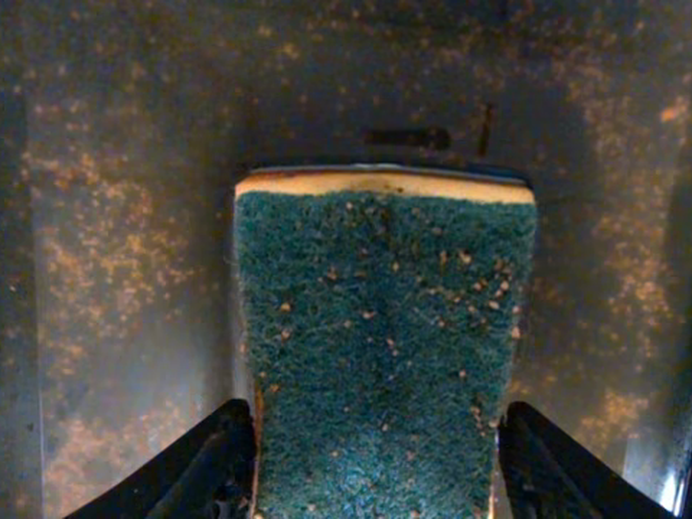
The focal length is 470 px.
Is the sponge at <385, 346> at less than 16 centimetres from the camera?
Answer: yes
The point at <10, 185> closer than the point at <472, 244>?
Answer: no
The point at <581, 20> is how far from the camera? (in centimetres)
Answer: approximately 9.5 centimetres
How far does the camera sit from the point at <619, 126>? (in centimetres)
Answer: approximately 9.8 centimetres
